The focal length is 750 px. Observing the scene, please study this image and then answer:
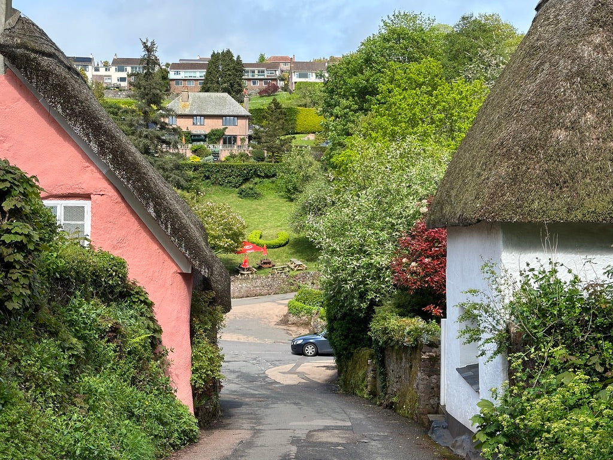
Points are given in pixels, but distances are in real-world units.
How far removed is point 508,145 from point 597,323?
2699 millimetres

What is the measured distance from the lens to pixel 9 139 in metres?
13.6

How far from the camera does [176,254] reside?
1388cm

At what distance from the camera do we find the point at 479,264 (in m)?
11.0

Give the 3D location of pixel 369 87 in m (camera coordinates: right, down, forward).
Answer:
(4.39, -9.93, 52.28)

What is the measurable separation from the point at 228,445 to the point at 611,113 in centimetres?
759

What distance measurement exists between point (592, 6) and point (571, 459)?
6460 mm

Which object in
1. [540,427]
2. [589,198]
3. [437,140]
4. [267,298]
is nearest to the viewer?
[540,427]

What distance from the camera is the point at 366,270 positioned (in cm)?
2072

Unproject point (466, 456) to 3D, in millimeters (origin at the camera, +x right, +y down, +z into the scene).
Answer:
(2399, 3407, 11305)

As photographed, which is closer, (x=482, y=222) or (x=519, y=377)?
(x=519, y=377)

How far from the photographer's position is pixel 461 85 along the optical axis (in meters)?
39.3

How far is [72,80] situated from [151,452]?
677 centimetres

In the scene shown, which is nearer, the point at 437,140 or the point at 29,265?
the point at 29,265

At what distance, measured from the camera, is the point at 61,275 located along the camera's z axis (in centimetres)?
1046

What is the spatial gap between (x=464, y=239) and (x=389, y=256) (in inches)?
322

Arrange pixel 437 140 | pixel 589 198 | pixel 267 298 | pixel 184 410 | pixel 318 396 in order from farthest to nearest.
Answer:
pixel 267 298 → pixel 437 140 → pixel 318 396 → pixel 184 410 → pixel 589 198

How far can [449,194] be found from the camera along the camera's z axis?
471 inches

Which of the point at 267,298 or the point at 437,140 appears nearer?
the point at 437,140

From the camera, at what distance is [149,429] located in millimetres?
11078

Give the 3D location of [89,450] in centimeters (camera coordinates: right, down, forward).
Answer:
(-248, 251, 859)

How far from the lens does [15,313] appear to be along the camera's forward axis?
28.2ft

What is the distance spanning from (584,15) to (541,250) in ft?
11.5
